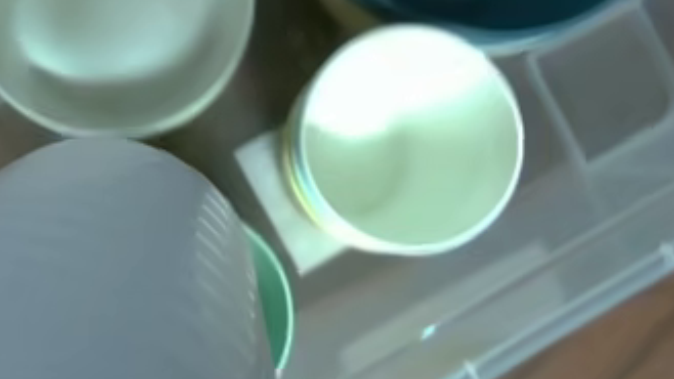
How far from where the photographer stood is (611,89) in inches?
15.25

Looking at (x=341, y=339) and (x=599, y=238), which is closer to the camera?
(x=599, y=238)

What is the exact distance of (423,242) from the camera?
0.752ft

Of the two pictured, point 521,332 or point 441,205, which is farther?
point 441,205

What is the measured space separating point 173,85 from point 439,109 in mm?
123

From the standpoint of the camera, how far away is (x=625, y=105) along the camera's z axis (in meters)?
0.389

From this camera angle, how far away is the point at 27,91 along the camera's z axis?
26.9 centimetres

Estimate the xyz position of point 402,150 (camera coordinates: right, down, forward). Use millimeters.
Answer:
(28, -17, 297)

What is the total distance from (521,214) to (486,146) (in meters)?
0.135

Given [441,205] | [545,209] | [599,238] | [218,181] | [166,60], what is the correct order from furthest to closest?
[545,209]
[218,181]
[166,60]
[599,238]
[441,205]

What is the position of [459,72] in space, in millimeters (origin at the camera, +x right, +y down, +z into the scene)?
(43, -41, 241)

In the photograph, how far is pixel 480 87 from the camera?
9.53 inches

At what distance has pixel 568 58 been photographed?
0.383 metres

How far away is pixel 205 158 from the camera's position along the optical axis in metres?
0.337

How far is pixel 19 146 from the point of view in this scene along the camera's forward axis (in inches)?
12.53

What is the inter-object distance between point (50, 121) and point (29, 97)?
1.6cm

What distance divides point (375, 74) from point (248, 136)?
12.3cm

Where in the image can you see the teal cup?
(273, 304)

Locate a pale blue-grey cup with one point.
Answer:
(74, 322)
